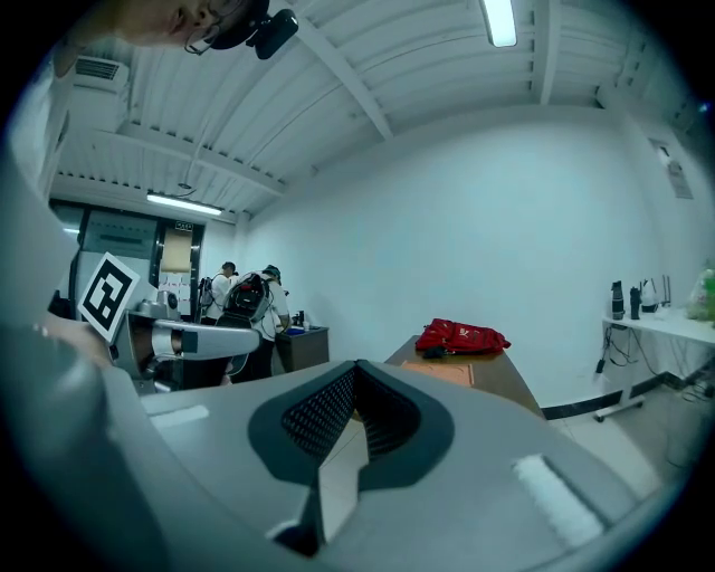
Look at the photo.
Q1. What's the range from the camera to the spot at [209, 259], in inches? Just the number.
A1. 102.1

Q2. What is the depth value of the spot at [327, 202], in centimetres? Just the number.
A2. 181.0

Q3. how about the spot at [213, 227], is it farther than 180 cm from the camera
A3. Yes.

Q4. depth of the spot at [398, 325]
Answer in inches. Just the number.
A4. 52.6

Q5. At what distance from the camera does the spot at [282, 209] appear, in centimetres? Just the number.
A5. 231.2

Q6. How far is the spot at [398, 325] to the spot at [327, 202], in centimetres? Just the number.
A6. 151.1

